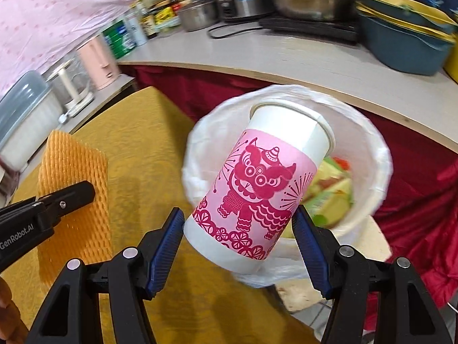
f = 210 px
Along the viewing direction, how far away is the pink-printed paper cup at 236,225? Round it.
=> About 0.09 m.
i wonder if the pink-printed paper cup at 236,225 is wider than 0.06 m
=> No.
